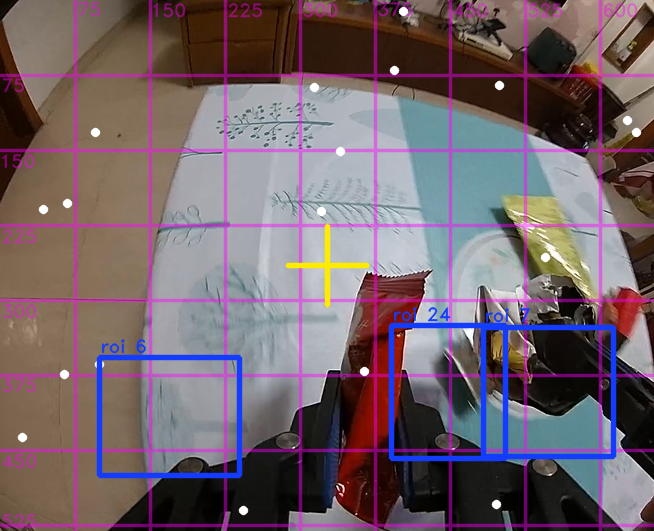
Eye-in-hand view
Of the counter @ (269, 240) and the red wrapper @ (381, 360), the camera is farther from the counter.
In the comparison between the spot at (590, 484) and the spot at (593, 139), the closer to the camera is the spot at (590, 484).
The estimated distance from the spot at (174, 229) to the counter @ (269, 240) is 3.5 inches.
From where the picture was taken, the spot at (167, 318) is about 9.0 inches away.
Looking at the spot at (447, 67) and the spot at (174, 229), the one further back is the spot at (447, 67).
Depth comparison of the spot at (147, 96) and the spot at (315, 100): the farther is the spot at (147, 96).
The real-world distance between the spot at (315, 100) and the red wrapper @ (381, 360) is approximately 13.8 inches.
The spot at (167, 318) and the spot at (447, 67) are 65.4 inches apart.
